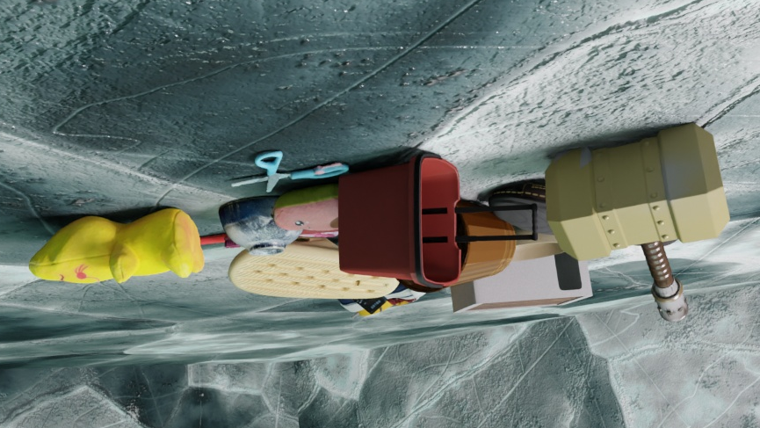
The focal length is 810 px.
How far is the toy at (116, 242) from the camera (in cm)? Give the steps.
Edge pixels: (31, 258), (201, 243)
Real span across the line of sight ≈ 21.1 cm
Apparent span = √((201 - 31)² + (258 - 243)²) = 171 px
Distance = focal length · real span / apparent span = 810 · 21.1 / 171 = 99.9 cm
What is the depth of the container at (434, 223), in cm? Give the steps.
Edge pixels: (337, 226), (534, 228)
Real span across the line of sight ≈ 22.3 cm
Apparent span = √((534 - 337)² + (228 - 226)²) = 197 px
Distance = focal length · real span / apparent span = 810 · 22.3 / 197 = 91.7 cm
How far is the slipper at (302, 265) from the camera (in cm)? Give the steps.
Edge pixels: (230, 280), (398, 280)
Real span across the line of sight ≈ 25.6 cm
Apparent span = 398 - 230 = 168 px
Distance = focal length · real span / apparent span = 810 · 25.6 / 168 = 123.4 cm
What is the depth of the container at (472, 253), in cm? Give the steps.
Edge pixels: (477, 203), (411, 289)
Real span across the line of sight ≈ 15.0 cm
Apparent span = √((477 - 411)² + (289 - 203)²) = 108 px
Distance = focal length · real span / apparent span = 810 · 15.0 / 108 = 112.5 cm
